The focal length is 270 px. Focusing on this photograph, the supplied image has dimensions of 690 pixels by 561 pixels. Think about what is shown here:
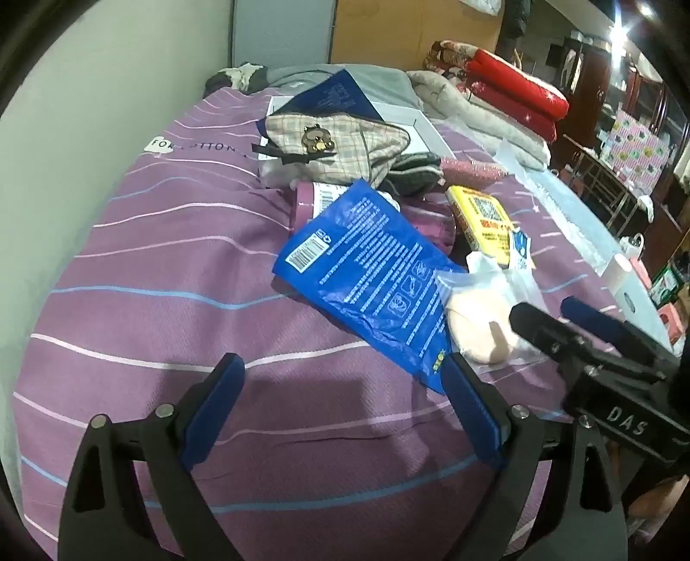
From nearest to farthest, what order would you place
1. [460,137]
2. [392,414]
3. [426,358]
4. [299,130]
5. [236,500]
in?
[236,500], [392,414], [426,358], [299,130], [460,137]

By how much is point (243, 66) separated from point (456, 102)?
79.1 centimetres

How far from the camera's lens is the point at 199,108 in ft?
1.162

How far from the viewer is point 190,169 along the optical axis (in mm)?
235

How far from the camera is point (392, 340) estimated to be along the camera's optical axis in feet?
0.465

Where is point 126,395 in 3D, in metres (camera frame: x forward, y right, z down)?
(0.096, -0.114, 0.059)

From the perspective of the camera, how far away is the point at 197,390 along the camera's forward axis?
7.9 centimetres

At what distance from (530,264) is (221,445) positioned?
270 mm

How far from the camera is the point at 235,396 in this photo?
0.097 meters

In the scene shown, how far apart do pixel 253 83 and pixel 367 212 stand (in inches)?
33.73

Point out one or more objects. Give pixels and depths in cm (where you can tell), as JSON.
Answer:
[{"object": "blue foil packet", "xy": [367, 276], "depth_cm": 15.7}, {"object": "peach puff", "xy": [474, 327], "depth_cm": 14.7}, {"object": "grey wall", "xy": [86, 129]}, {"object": "purple striped bedspread", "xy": [172, 268], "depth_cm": 14.8}]

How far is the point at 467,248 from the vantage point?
218 millimetres

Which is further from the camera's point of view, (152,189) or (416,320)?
(152,189)

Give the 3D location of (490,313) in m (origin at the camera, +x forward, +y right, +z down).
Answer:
(0.153, 0.097, 0.019)

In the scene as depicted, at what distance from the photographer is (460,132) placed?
526mm

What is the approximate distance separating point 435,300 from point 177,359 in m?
0.157

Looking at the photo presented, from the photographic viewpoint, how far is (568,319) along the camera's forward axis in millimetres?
167

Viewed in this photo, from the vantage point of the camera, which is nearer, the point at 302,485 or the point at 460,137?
the point at 302,485
